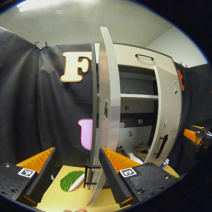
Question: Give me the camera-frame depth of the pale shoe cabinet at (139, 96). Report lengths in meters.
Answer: The camera is 0.427 m from the pale shoe cabinet at (139, 96).

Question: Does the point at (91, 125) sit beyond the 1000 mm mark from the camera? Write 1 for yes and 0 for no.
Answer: 0

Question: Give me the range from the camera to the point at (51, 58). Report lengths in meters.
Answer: The point at (51, 58) sits about 0.578 m away.

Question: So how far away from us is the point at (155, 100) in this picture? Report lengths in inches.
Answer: I'd estimate 24.8 in.

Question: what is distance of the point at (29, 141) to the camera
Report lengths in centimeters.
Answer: The depth is 41.6 cm.

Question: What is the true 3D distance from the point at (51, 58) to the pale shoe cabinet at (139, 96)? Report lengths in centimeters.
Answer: It's about 70.7 cm.

